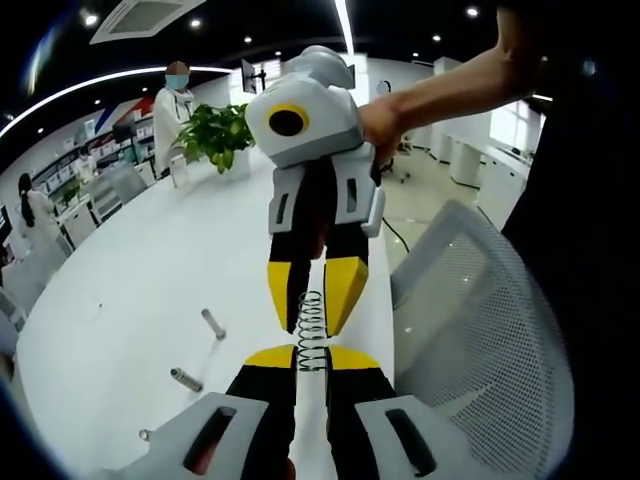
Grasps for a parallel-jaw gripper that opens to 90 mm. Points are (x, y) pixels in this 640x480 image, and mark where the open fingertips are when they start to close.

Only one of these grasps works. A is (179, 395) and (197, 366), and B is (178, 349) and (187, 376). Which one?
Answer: A

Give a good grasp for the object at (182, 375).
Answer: [[178, 396], [198, 364]]

